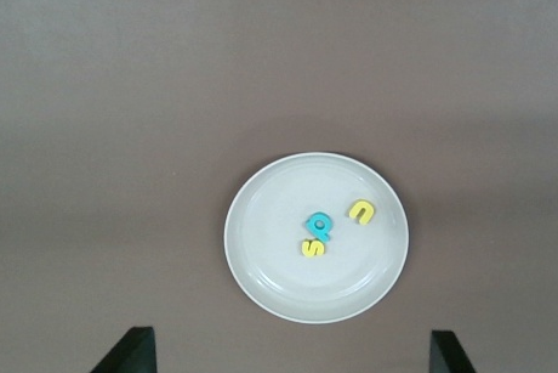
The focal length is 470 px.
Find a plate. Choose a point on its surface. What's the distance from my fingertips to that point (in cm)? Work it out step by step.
Where the fingertips would meet: at (297, 340), depth: about 16.4 cm
Plate: at (302, 188), depth: about 51.3 cm
Ahead = object depth - fingertip depth = 51.3 - 16.4 = 34.9 cm
Right of the fingertips: about -1.7 cm
Down from the fingertips: about -3.9 cm
Straight-line distance = sqrt(ahead^2 + right^2 + down^2) = sqrt(34.9^2 + (-1.7)^2 + (-3.9)^2) = 35.2 cm
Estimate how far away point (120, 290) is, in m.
0.541
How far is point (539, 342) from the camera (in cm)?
57.0
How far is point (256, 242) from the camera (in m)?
0.526
